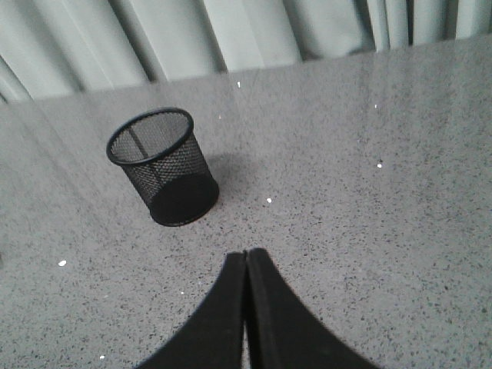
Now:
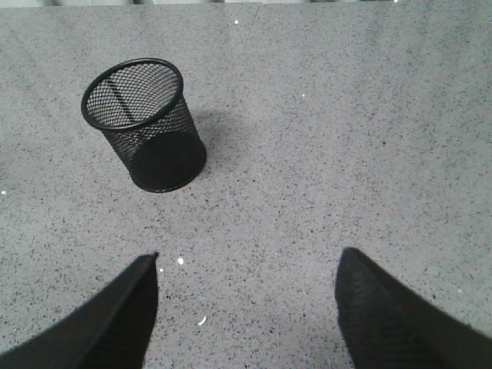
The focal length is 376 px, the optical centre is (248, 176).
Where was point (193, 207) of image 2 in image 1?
[209, 235]
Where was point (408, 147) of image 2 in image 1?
[404, 161]
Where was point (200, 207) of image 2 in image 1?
[215, 234]
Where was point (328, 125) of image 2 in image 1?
[328, 153]
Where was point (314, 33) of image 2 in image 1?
[308, 83]
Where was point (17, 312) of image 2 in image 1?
[47, 345]
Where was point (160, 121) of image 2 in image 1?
[173, 154]
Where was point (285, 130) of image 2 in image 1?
[289, 161]
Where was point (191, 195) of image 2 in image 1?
[207, 225]
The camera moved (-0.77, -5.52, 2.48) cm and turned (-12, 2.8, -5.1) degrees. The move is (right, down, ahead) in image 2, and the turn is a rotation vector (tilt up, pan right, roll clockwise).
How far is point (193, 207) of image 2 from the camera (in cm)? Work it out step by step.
Same point in image 1: (209, 235)
Lens distortion: small
With the camera's turn undone = (209, 235) rotated by (12, -2.8, 5.1) degrees = (189, 151)
Parallax in y = 151 − 207 = -56 px
Pixels from centre = 151 − 176 = -25 px
Depth = (focal length × move down − pixels from centre × move ahead) / parallax = (376 × (-5.52) − (-25) × 2.48) / (-56) = (-2075.52 − (-62)) / (-56) = -2013.52 / (-56) = 36.0 cm
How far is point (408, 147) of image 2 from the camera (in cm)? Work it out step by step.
Same point in image 1: (404, 161)
Lens distortion: small
With the camera's turn undone = (404, 161) rotated by (12, -2.8, 5.1) degrees = (391, 95)
Parallax in y = 95 − 147 = -52 px
Pixels from centre = 95 − 176 = -81 px
Depth = (focal length × move down − pixels from centre × move ahead) / parallax = (376 × (-5.52) − (-81) × 2.48) / (-52) = (-2075.52 − (-200.88)) / (-52) = -1874.64 / (-52) = 36.1 cm
